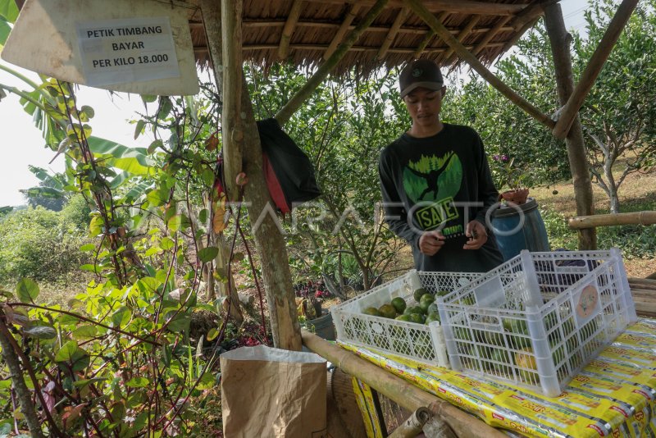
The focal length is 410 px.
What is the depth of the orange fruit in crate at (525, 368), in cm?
106.2
